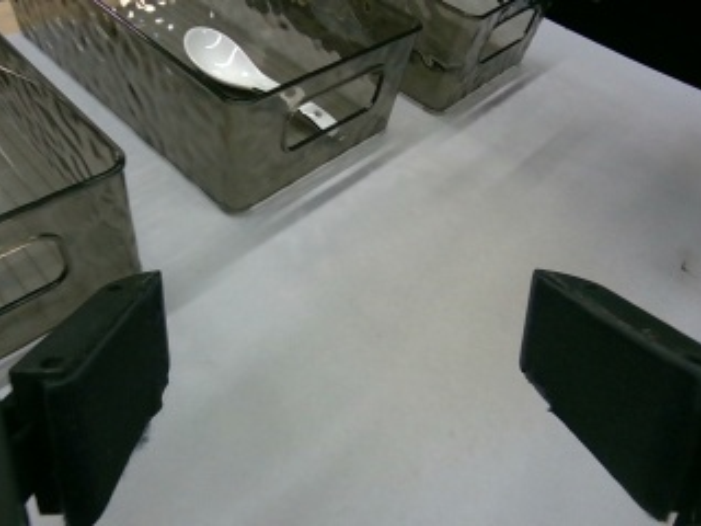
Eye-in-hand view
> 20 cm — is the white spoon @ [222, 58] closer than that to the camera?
no
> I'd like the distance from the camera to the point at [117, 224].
~19.1 cm
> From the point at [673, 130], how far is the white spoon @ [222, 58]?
~38.4 cm
